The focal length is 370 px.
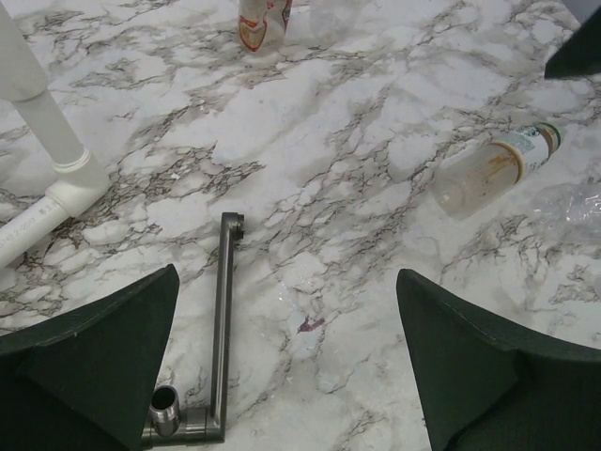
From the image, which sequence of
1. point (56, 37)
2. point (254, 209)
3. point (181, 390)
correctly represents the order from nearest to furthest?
point (181, 390)
point (254, 209)
point (56, 37)

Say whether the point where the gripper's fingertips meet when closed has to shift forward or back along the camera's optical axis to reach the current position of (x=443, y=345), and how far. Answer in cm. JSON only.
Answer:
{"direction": "back", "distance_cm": 4.7}

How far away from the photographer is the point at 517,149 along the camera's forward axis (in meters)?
0.390

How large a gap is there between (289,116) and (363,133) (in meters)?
0.088

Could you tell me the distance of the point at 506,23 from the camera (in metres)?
0.535

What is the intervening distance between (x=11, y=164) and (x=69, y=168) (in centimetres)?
9.6

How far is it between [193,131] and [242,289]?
0.178 metres

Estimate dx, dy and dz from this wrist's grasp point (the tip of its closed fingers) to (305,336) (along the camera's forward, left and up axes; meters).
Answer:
(0.194, -0.009, -0.080)

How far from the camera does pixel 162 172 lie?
0.371 metres

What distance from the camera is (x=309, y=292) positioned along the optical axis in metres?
0.357

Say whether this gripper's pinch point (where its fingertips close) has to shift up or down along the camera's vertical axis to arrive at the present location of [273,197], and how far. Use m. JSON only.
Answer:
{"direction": "up", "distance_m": 0.052}

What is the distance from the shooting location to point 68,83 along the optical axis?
0.386m

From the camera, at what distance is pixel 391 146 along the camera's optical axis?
0.428m

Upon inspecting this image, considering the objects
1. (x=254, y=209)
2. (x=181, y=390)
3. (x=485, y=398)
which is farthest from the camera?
(x=254, y=209)

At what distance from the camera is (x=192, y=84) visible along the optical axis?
1.347 ft

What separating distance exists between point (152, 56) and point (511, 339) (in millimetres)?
455

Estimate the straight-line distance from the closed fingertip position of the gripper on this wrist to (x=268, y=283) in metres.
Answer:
0.208

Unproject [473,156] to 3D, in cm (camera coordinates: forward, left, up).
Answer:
(39.0, -18.1, 7.8)

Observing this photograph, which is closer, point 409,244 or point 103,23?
point 409,244

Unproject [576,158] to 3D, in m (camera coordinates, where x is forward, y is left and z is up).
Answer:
(0.472, -0.353, 0.093)

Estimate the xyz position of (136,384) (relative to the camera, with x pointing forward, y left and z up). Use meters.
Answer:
(0.112, 0.051, -0.047)

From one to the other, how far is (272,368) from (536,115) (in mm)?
463

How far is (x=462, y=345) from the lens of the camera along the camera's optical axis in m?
0.091

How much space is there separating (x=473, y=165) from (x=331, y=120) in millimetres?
163

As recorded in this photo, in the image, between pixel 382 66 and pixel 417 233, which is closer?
pixel 417 233

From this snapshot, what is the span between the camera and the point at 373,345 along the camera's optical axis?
351 mm
